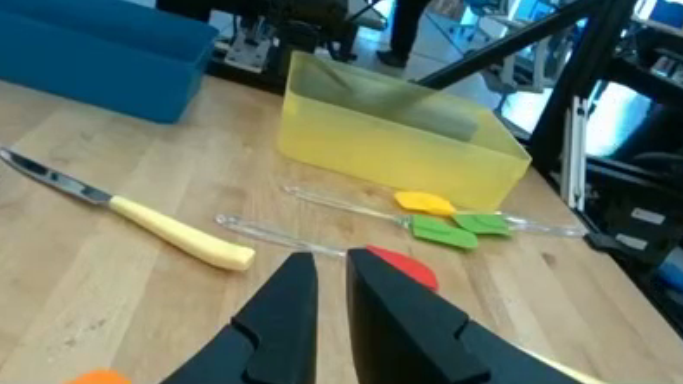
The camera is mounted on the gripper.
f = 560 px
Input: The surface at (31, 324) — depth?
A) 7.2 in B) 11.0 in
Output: B)
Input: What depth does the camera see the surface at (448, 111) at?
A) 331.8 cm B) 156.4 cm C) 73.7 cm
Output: C)
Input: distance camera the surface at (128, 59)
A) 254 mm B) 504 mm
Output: B)
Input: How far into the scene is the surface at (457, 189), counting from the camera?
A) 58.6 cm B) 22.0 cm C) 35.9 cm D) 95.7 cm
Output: A)
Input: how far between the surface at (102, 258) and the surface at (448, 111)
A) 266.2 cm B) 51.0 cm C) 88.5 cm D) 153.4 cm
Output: B)
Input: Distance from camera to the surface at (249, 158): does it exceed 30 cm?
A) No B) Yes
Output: B)
